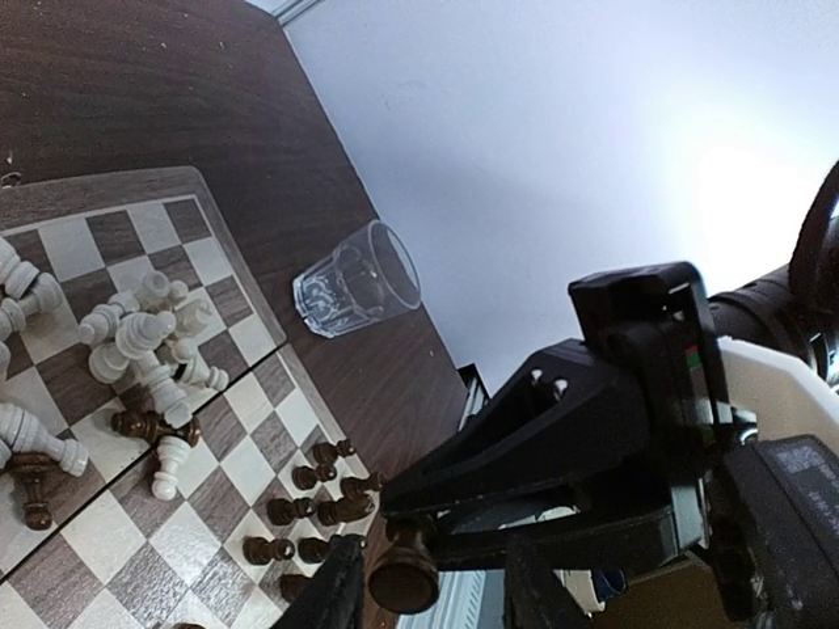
is the board at (x=126, y=557) on the gripper's right side -> No
What advance is still needed to bring the fingertips level with the board at (x=126, y=557) (centimeters)? -> Approximately 2.0 cm
